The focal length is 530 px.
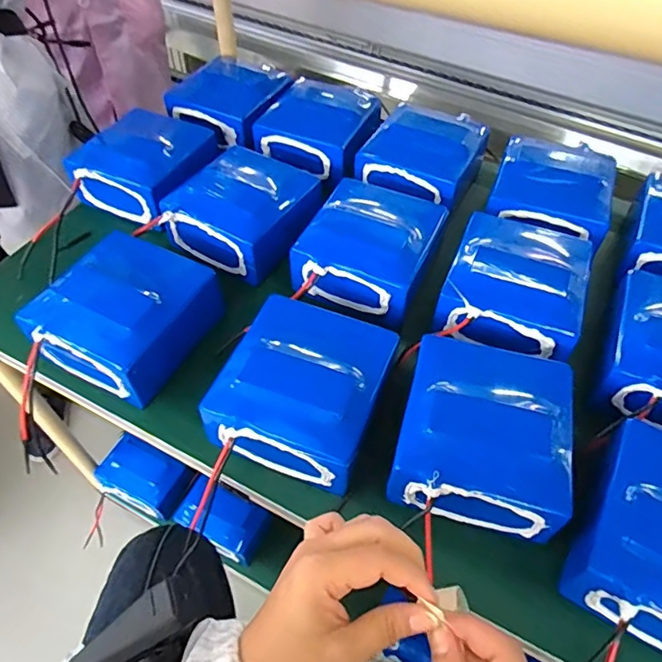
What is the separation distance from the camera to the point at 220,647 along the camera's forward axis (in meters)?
0.299

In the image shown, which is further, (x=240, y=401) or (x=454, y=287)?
(x=454, y=287)

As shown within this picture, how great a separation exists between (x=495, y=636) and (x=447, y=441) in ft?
0.551

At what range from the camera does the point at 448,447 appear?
16.88 inches

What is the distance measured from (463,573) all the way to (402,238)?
1.082 ft

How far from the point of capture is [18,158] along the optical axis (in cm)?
69.7

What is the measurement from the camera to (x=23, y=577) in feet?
3.699

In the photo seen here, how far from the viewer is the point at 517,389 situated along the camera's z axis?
0.461 meters

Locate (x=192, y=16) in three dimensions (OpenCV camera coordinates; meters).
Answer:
(-0.507, -1.157, 1.904)

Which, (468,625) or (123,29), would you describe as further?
(123,29)

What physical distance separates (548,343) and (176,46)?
192.2 cm

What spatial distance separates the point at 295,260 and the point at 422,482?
28.1 cm

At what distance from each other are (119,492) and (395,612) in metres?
0.737

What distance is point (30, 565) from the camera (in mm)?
1138

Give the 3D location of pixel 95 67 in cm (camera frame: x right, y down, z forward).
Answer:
(-48.2, -54.3, 107.0)

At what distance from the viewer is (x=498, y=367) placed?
481mm

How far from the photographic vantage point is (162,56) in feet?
3.873

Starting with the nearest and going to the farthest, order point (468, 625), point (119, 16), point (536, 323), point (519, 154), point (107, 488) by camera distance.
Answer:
point (468, 625) < point (536, 323) < point (519, 154) < point (107, 488) < point (119, 16)

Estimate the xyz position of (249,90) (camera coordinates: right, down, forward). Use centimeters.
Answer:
(-12.3, -36.6, 79.0)

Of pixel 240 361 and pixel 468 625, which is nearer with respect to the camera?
pixel 468 625

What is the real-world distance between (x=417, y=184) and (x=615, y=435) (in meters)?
0.374

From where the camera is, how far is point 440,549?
0.459 metres

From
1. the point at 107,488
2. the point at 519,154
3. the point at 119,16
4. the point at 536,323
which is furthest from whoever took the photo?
the point at 119,16
